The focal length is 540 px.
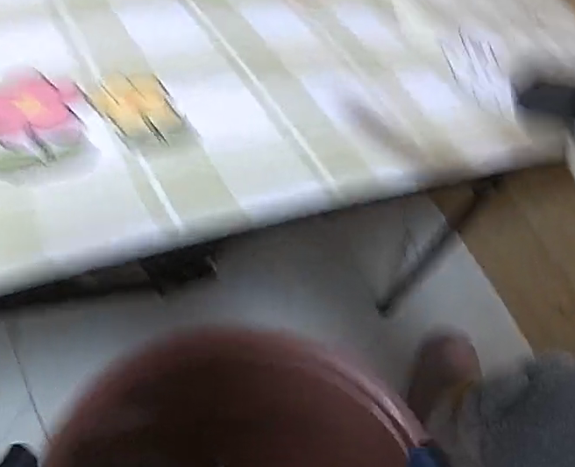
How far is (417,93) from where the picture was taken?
27.7 centimetres

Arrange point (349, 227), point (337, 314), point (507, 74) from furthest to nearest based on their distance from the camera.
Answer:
1. point (349, 227)
2. point (337, 314)
3. point (507, 74)

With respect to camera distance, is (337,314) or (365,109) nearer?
(365,109)

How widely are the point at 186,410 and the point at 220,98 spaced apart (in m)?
0.256

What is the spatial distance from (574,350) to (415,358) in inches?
12.19

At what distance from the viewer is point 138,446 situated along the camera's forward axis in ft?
1.300

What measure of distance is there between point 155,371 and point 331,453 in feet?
0.558

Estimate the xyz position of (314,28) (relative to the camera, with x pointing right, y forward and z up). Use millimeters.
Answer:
(17, 282, 113)

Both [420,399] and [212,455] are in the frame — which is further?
[420,399]

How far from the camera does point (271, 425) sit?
16.41 inches

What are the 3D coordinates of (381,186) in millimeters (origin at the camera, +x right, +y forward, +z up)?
(39, 218, 20)

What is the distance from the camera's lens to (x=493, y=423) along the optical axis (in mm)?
427

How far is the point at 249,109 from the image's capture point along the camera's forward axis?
0.216 meters

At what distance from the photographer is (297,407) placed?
15.10 inches

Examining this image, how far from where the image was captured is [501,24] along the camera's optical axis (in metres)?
0.423

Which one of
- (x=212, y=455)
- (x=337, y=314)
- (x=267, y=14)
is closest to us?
(x=267, y=14)

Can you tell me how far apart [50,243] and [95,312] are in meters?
0.553

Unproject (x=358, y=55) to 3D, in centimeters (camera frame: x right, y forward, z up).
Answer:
(4.0, 28.0, 9.6)

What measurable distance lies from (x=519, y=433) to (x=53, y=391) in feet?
1.668

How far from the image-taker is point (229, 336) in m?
0.328

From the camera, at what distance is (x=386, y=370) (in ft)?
2.513

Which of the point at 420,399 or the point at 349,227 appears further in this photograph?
the point at 349,227

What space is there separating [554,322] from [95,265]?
2.928 feet
